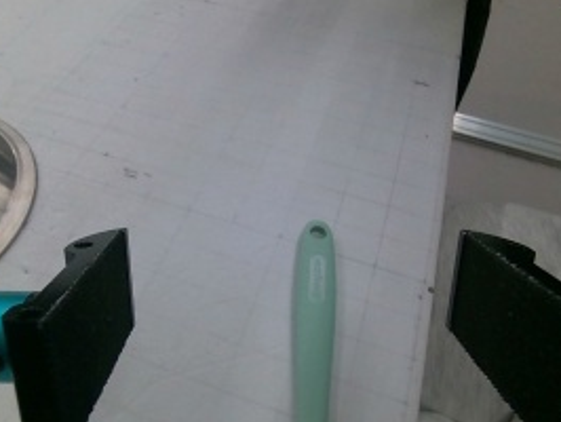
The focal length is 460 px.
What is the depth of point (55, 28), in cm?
32.8
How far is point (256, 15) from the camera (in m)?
0.348
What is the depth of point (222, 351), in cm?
18.9
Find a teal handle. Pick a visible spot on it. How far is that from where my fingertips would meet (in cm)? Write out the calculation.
Where the fingertips would meet: at (285, 266), depth ≈ 11.4 cm
Teal handle: at (317, 273), depth ≈ 21.2 cm
Forward = object depth - fingertip depth = 21.2 - 11.4 = 9.8 cm
Right of the fingertips ≈ 2.3 cm
Down from the fingertips ≈ 0.9 cm
Total distance = sqrt(forward^2 + right^2 + down^2) = sqrt(9.8^2 + 2.3^2 + 0.9^2) = 10.1 cm
